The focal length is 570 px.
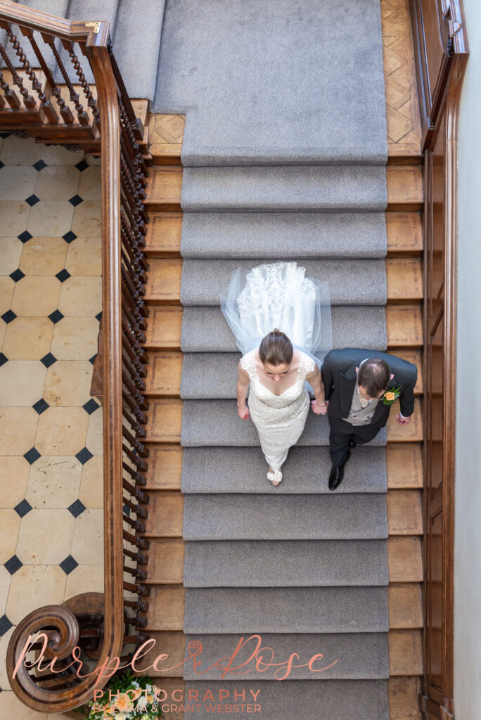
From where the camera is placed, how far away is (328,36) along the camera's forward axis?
4.96 meters

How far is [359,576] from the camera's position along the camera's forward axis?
4305 mm

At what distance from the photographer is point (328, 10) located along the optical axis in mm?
5082

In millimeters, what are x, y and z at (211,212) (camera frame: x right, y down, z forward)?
(-241, -1215, 4703)

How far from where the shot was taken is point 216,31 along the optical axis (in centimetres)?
504

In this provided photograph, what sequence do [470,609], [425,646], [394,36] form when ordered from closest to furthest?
[470,609] → [425,646] → [394,36]

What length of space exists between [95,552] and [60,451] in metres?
0.97

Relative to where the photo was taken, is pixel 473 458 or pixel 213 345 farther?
pixel 213 345

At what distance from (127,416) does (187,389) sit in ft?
2.04

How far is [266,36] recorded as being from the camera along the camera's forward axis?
500 centimetres

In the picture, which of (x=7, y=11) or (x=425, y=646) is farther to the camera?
(x=425, y=646)

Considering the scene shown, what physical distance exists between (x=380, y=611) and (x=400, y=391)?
76.8 inches

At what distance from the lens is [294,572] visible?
432 cm

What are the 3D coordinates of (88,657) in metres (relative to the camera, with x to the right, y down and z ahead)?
(-1.15, 2.26, 4.33)

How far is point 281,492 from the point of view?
171 inches

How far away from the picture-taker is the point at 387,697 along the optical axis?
13.9 feet

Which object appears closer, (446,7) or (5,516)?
(446,7)

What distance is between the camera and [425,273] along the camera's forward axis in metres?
4.42

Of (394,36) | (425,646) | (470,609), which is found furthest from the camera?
(394,36)

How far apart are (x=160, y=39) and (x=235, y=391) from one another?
314 cm

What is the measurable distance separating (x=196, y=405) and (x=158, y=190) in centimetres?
179

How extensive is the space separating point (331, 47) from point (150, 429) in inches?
142

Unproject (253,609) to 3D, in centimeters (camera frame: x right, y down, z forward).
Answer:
(10, 190, 434)
